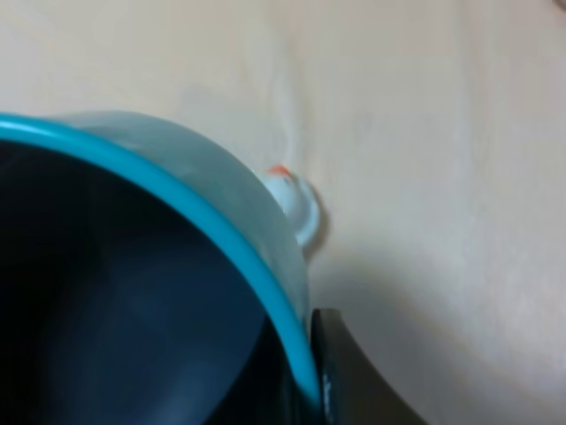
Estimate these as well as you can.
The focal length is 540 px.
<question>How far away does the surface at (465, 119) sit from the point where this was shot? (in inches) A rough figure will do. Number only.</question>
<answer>11</answer>
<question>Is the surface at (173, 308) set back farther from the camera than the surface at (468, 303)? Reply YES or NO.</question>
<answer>NO</answer>
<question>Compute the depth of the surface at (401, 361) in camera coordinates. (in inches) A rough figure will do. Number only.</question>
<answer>12</answer>
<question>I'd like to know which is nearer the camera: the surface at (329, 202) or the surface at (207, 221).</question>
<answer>surface at (207, 221)</answer>
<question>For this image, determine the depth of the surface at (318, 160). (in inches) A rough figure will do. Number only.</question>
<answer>12</answer>
